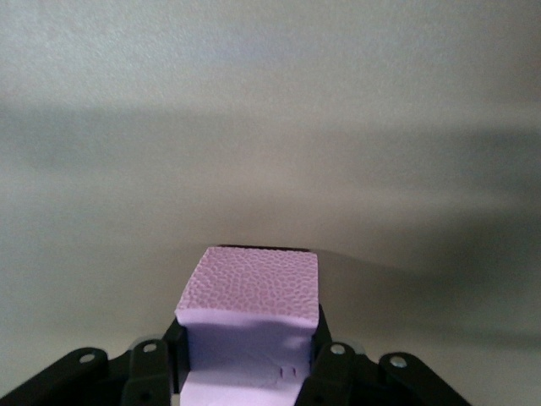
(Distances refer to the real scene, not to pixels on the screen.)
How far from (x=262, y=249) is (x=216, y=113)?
2.93 inches

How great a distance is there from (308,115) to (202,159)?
0.059m

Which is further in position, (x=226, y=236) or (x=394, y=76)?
(x=226, y=236)

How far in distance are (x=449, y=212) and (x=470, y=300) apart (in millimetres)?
58

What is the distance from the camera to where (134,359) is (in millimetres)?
107

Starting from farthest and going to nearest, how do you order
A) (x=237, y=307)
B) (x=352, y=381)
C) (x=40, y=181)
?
(x=40, y=181) > (x=237, y=307) > (x=352, y=381)

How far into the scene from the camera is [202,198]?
17.9 cm

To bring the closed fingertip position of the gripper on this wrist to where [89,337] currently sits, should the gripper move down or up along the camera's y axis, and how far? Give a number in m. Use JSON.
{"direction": "down", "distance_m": 0.025}

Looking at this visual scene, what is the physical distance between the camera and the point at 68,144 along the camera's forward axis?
0.174 meters

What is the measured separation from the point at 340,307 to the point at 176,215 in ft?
0.360

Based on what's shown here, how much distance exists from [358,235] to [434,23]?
0.351ft

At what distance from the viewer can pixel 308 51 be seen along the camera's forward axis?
0.499 feet

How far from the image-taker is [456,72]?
0.151m

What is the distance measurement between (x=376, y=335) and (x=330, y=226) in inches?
3.09

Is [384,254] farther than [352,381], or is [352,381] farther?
[384,254]

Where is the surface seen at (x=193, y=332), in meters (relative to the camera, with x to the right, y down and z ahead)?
(-0.032, 0.051, 0.131)

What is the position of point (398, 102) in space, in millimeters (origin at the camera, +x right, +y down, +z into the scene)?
(60, -50, 157)

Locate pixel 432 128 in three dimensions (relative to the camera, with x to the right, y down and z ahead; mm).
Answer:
(78, -38, 159)

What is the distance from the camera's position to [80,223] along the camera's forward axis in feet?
0.618

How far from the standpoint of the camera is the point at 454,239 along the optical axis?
177 mm

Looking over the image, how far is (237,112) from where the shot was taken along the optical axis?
0.535ft

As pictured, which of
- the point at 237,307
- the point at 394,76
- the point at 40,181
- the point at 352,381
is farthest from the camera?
the point at 40,181

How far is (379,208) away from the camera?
0.572 ft

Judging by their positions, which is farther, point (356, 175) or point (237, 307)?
point (356, 175)

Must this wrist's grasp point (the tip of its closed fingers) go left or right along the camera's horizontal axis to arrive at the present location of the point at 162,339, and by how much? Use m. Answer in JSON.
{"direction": "left", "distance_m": 0.031}

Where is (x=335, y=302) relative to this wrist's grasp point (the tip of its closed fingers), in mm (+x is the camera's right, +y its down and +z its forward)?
(47, -5, 30)

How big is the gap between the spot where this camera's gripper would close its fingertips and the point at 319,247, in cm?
5.7
